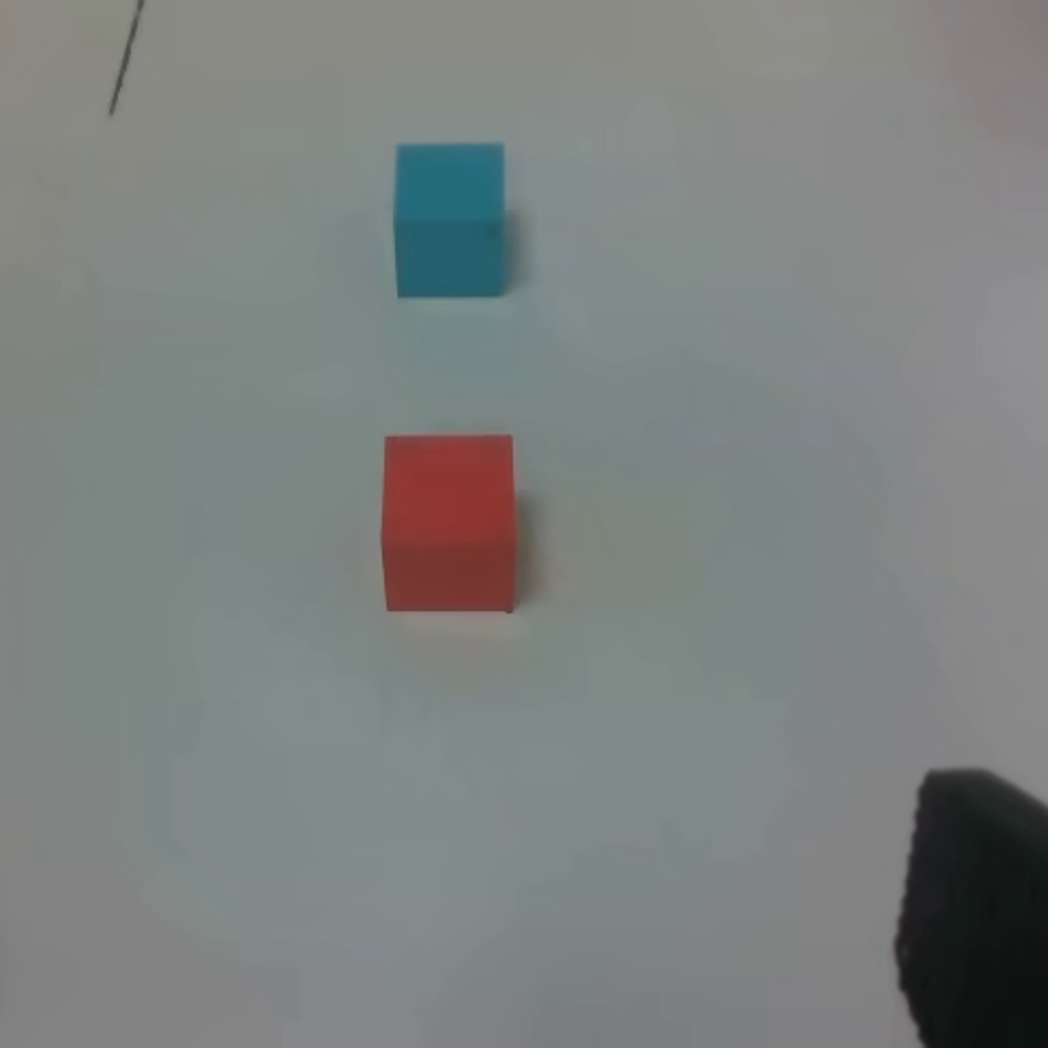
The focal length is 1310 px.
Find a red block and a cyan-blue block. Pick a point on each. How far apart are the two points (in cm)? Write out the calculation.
Red block: at (448, 518), depth: about 36.1 cm
Cyan-blue block: at (448, 219), depth: about 43.7 cm
Offset in the image plane: about 10.0 cm
Depth offset = 43.7 - 36.1 = 7.6 cm
Straight-line distance = sqrt(offset in the image plane^2 + depth offset^2) = sqrt(10.0^2 + 7.6^2) = 12.6 cm
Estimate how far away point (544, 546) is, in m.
0.400
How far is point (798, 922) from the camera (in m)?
0.328
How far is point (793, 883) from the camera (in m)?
0.334
